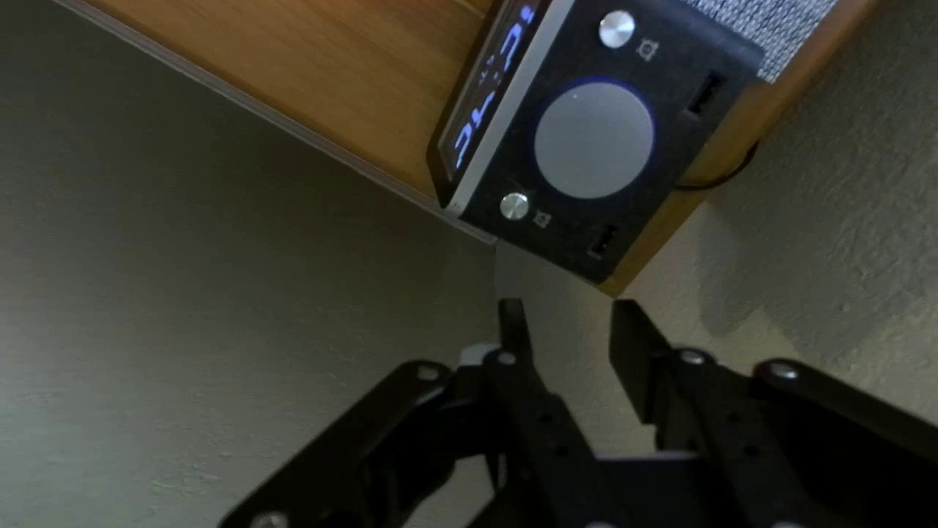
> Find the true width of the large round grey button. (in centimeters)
about 3.9 cm
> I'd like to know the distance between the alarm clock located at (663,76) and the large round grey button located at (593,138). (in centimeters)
about 2.8 cm
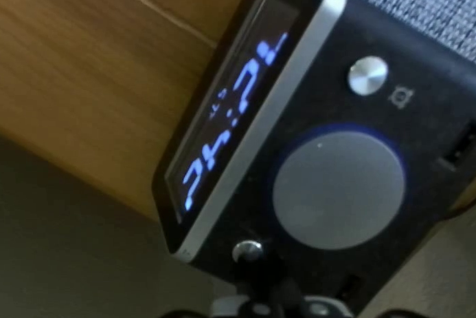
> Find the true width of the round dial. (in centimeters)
about 3.9 cm
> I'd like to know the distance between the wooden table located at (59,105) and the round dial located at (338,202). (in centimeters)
about 12.5 cm
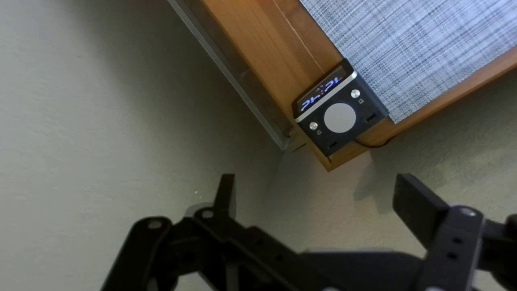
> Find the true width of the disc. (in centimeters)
about 4.0 cm
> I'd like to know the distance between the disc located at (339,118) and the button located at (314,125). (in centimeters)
about 3.4 cm
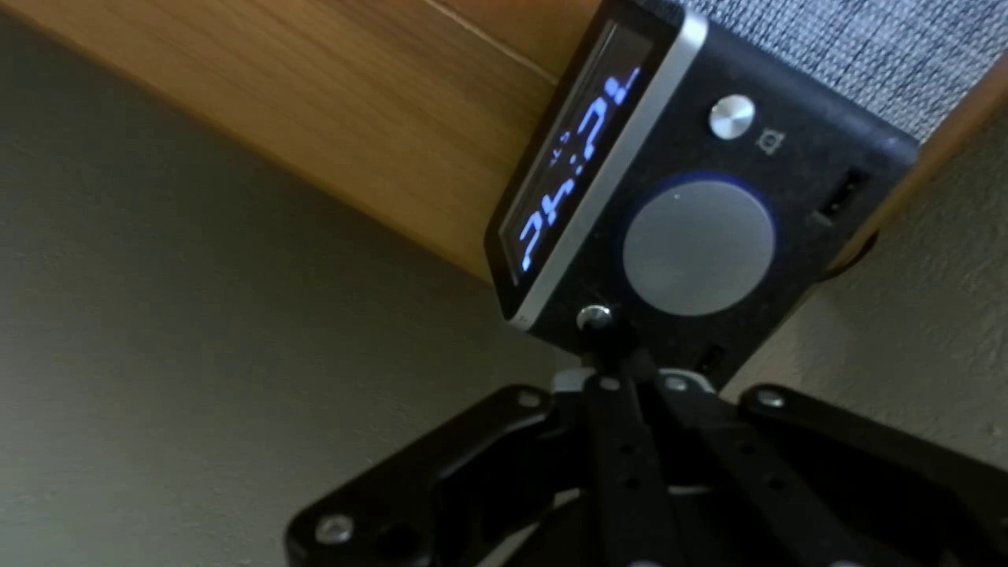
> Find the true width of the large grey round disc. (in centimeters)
about 3.9 cm
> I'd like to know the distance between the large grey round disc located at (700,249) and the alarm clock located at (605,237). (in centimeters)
about 2.5 cm
